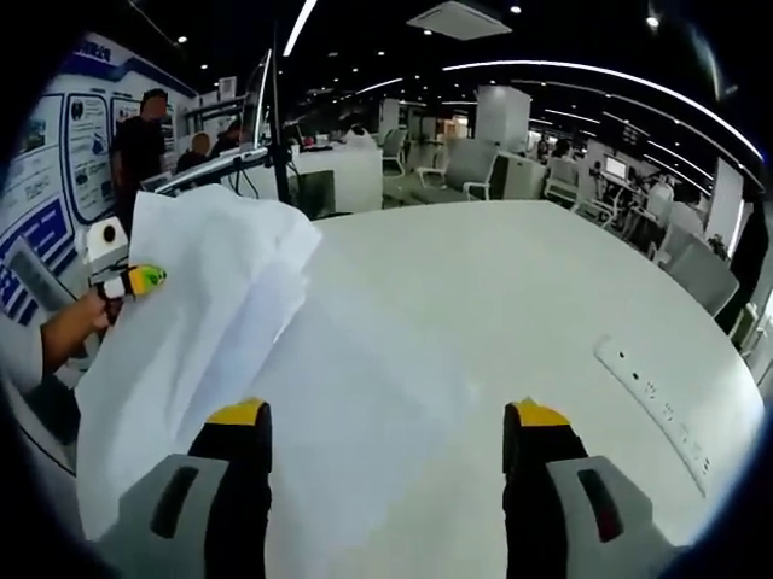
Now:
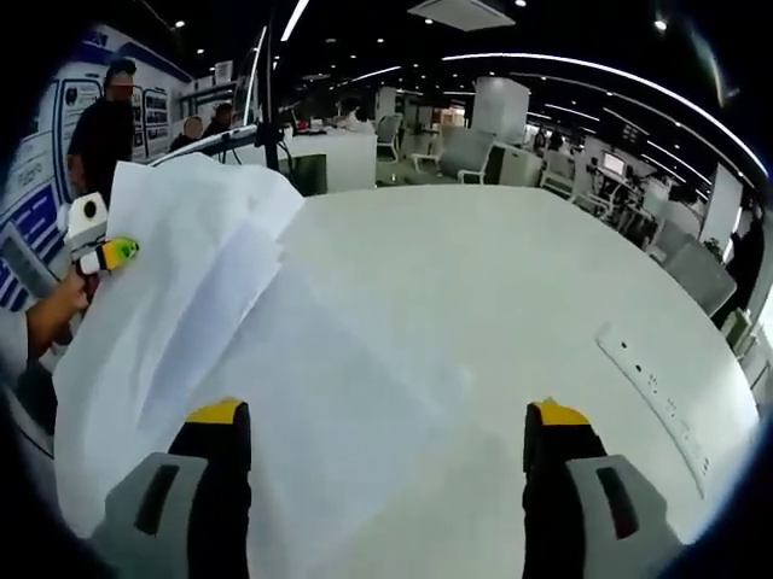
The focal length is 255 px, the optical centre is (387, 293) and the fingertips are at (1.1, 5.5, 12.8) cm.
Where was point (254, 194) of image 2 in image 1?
[278, 229]
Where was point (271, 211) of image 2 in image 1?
[292, 245]
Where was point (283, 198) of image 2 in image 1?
[303, 233]
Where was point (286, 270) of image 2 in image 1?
[309, 296]
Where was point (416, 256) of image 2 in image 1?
[426, 277]
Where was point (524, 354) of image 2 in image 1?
[524, 366]
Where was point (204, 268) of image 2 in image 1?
[237, 299]
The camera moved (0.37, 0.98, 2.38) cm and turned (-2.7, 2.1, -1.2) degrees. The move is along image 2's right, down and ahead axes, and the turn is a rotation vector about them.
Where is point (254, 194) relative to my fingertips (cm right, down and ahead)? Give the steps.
Match in image 1: (278, 229)
Lens distortion: too large to triangulate
Depth by eye ≈ 16.7 cm
Right of the camera ≈ -10.3 cm
Down from the camera ≈ -7.6 cm
From the fingertips = (right, down, depth) − fingertips = (-10.3, -7.6, 16.7) − (1.1, 5.5, 12.8) = (-11.4, -13.1, 3.9) cm
If I closed now, would that point be between the fingertips? no
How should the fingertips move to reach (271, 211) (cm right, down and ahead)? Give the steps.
Match in image 1: (292, 245)
Lens distortion: too large to triangulate
Depth by eye ≈ 17.7 cm
Right of the camera ≈ -9.0 cm
Down from the camera ≈ -6.4 cm
From the fingertips = (right, down, depth) − fingertips = (-9.0, -6.4, 17.7) − (1.1, 5.5, 12.8) = (-10.1, -11.9, 4.9) cm
If I closed now, would that point be between the fingertips? no
